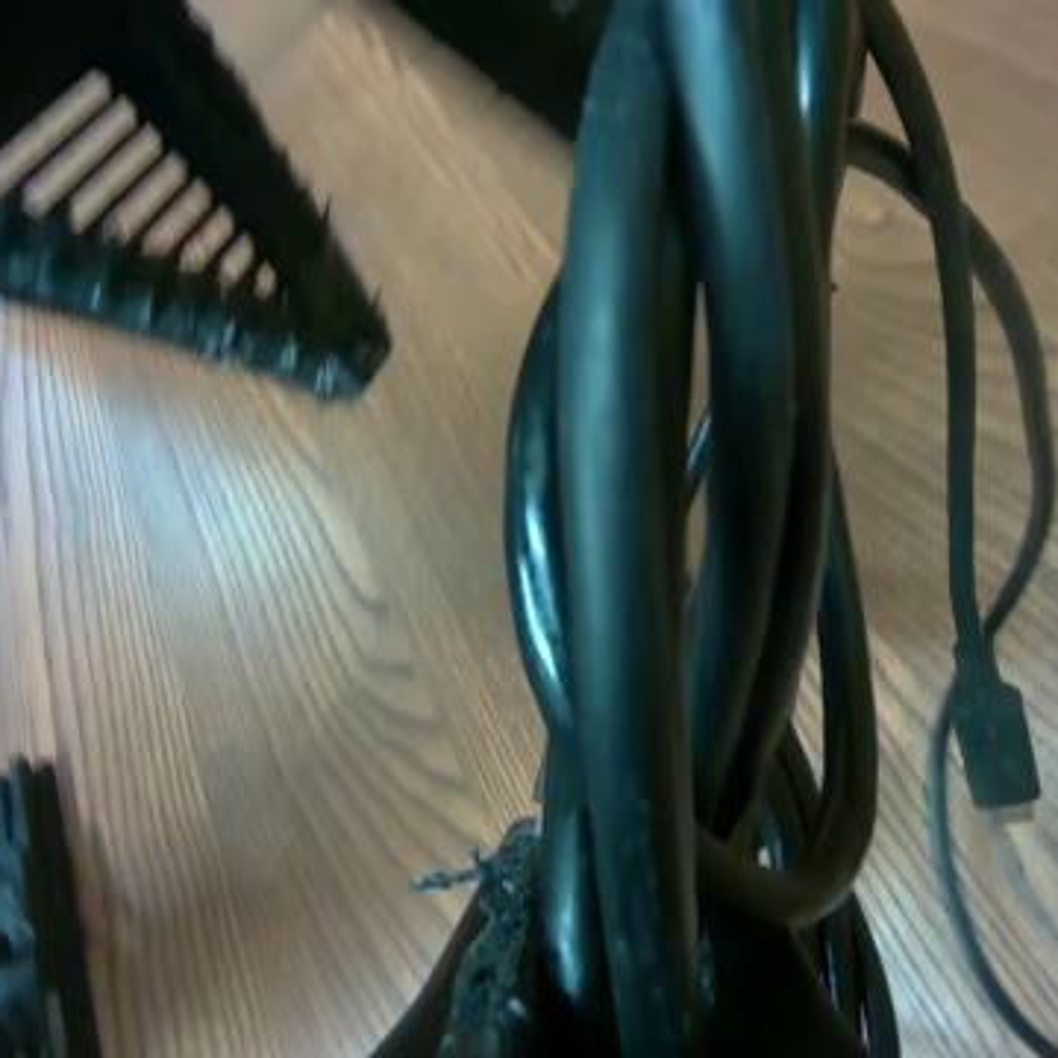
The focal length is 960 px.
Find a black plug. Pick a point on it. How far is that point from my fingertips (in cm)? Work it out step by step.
Where the fingertips would meet: pixel (658, 875), depth ≈ 9.5 cm
Black plug: pixel (991, 706), depth ≈ 31.7 cm
Ahead = object depth - fingertip depth = 31.7 - 9.5 = 22.2 cm
Right of the fingertips ≈ 11.1 cm
Down from the fingertips ≈ 2.6 cm
Total distance = √(ahead² + right² + down²) = √(22.2² + 11.1² + 2.6²) = 25.0 cm
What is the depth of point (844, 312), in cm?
40.3
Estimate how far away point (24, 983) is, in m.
0.400
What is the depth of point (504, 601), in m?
0.415
